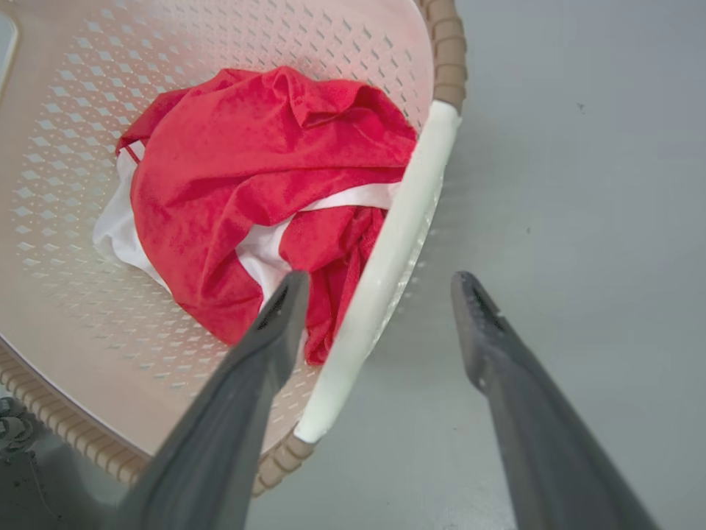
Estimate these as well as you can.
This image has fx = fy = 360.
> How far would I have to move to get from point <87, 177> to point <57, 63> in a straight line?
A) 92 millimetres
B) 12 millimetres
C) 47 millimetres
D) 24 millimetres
A
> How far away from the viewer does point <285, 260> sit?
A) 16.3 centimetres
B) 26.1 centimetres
B
